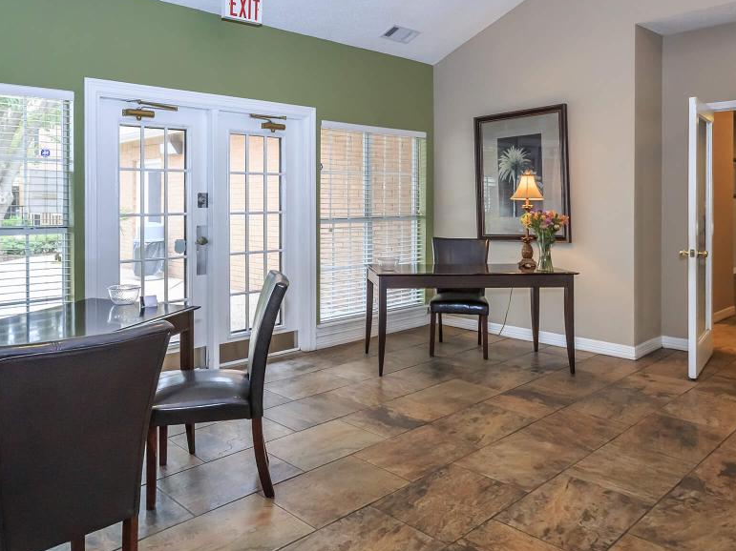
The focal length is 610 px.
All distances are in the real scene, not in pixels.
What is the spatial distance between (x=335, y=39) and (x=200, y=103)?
142 centimetres

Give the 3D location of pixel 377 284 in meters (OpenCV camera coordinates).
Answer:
(0.07, 0.06, 4.56)

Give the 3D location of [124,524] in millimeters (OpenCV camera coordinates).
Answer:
(-746, 760, 1935)

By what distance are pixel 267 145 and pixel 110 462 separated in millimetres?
3431

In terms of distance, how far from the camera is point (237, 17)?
4098 mm

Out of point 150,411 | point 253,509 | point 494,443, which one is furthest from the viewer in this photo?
point 494,443

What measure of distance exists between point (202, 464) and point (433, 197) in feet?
12.6

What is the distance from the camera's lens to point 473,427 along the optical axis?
3509 mm

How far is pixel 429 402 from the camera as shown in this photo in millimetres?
3932

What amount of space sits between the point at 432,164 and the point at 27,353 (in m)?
5.00

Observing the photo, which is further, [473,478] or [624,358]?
[624,358]

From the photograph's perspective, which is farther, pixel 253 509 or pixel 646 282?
pixel 646 282

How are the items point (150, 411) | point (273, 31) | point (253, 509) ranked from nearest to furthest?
point (150, 411) → point (253, 509) → point (273, 31)

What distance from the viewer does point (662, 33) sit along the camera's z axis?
4.94m

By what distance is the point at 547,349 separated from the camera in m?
5.27

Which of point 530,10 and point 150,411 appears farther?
point 530,10

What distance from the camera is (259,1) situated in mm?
4169

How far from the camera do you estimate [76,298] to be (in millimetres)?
3837

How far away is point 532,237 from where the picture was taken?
4896mm

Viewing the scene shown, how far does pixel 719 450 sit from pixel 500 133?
127 inches

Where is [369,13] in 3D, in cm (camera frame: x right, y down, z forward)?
(1, -211, 480)

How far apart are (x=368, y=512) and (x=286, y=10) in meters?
3.55

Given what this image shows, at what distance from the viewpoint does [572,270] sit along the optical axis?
5.19 metres
